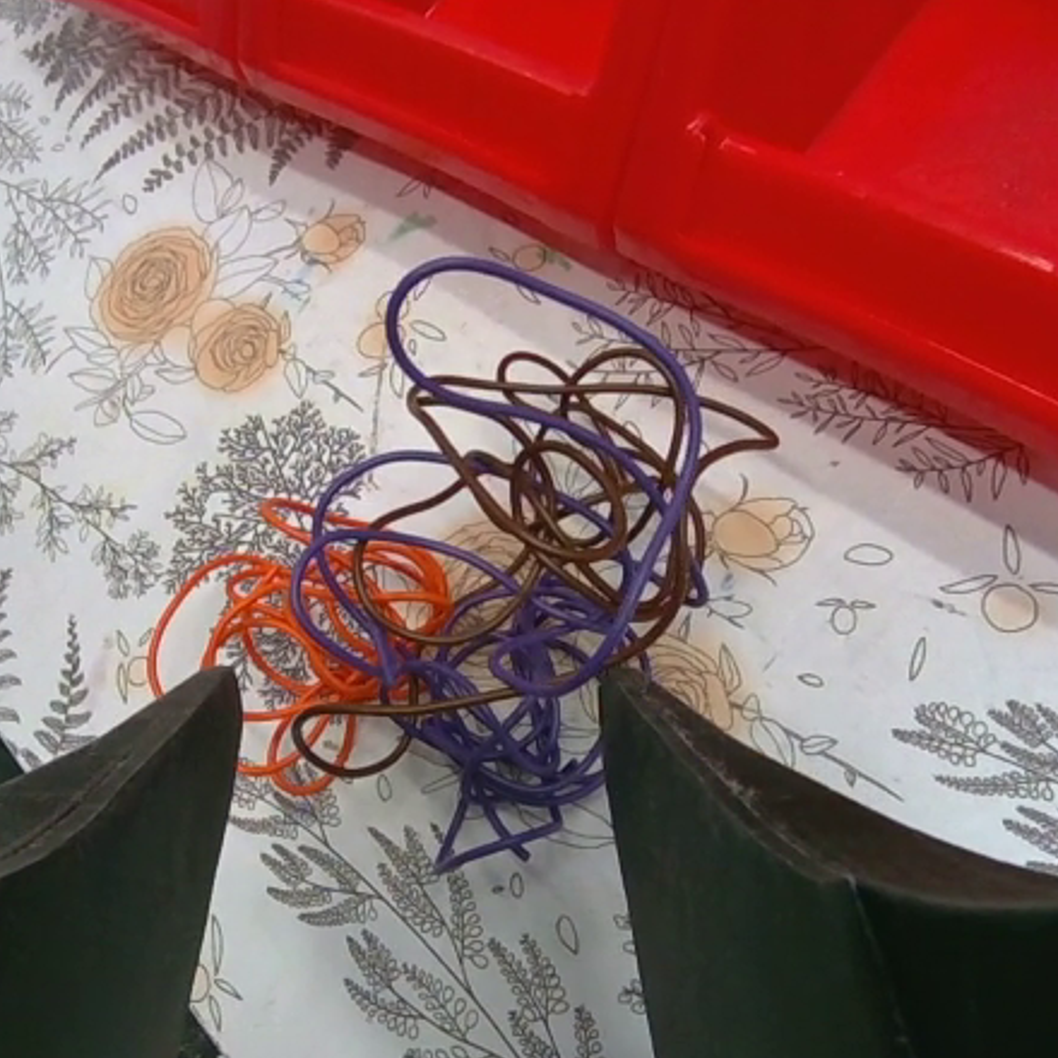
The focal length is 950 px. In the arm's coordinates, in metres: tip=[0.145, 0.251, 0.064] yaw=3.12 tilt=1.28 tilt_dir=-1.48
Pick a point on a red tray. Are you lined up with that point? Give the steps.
Red tray: pixel (857, 128)
Going straight down, the gripper lands at: (496, 748)
Offset right in the picture ≈ 0.088 m
Offset up in the picture ≈ 0.132 m
Picture right, in the arm's axes = (cos(yaw), sin(yaw)) = (cos(3.12), sin(3.12)) = (-1.000, 0.022)
Picture up, in the arm's axes = (-sin(yaw), cos(yaw)) = (-0.022, -1.000)
Move = offset right × picture right + offset up × picture up = 0.088 × (-1.000, 0.022) + 0.132 × (-0.022, -1.000) = (-0.091, -0.130) m
Goal = tip + move = (0.145, 0.251) + (-0.091, -0.130) = (0.054, 0.121) m
Distance to move = √((-0.091)² + (-0.130)²) = 0.159 m
Lined up (within 0.02 m)? 0.159 ≥ 0.02, so no
